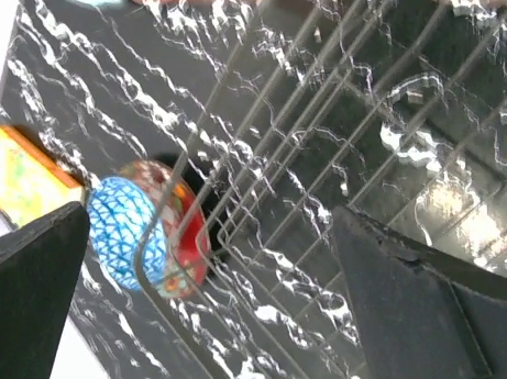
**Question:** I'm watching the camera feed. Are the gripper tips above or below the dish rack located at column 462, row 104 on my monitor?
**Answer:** The gripper tips appear below the dish rack located at column 462, row 104 in the photo.

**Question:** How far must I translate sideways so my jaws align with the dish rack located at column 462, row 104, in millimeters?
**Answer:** Should be 168 mm right.

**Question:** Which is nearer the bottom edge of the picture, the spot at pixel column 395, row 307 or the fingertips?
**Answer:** The spot at pixel column 395, row 307 is nearer the bottom of the picture than the fingertips.

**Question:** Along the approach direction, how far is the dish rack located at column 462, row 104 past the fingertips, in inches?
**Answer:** 5.1 in.

